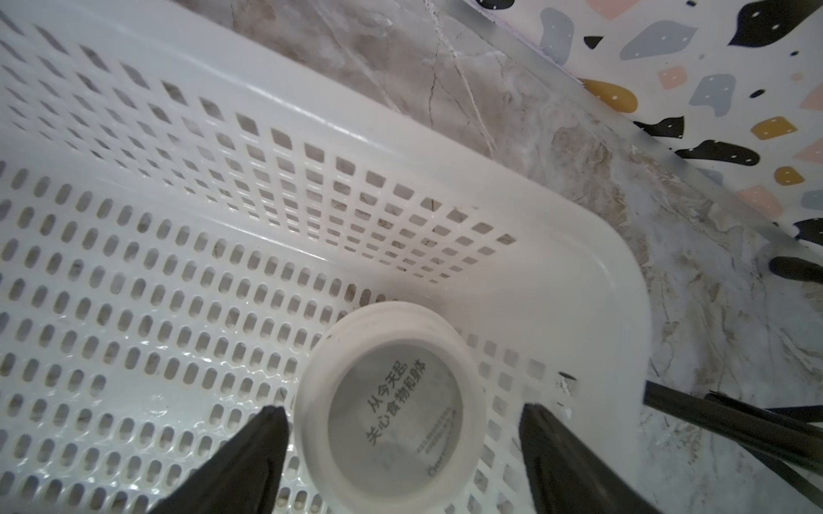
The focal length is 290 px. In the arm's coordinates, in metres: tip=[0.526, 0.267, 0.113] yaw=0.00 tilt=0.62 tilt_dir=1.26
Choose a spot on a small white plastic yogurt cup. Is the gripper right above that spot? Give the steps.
Small white plastic yogurt cup: at (390, 402)
Where the gripper would land: (398, 404)
Gap right in the image ~ -0.003 m
Gap up in the image ~ 0.000 m
Image right, in the arm's axes = (cos(yaw), sin(yaw)) = (cos(0.00), sin(0.00)) = (1.000, 0.000)
Image up, in the arm's axes = (-sin(yaw), cos(yaw)) = (0.000, 1.000)
Move = gap right * image right + gap up * image up = -0.003 * (1.000, 0.000) + 0.000 * (0.000, 1.000) = (-0.003, 0.000) m
New position = tip + move = (0.526, 0.267) + (-0.003, 0.000) = (0.523, 0.267) m
Length of the move = sqrt((-0.003)**2 + 0.000**2) = 0.003 m
Lined up (within 0.02 m)? 0.003 < 0.02, so yes
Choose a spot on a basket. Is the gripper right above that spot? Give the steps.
Basket: at (224, 202)
Where the gripper would land: (398, 404)
Gap right in the image ~ -0.082 m
Gap up in the image ~ 0.081 m
Image right, in the arm's axes = (cos(yaw), sin(yaw)) = (cos(0.00), sin(0.00)) = (1.000, 0.000)
Image up, in the arm's axes = (-sin(yaw), cos(yaw)) = (0.000, 1.000)
Move = gap right * image right + gap up * image up = -0.082 * (1.000, 0.000) + 0.081 * (0.000, 1.000) = (-0.082, 0.081) m
New position = tip + move = (0.526, 0.267) + (-0.082, 0.081) = (0.444, 0.348) m
Length of the move = sqrt((-0.082)**2 + 0.081**2) = 0.115 m
Lined up (within 0.02 m)? 0.115 >= 0.02, so no
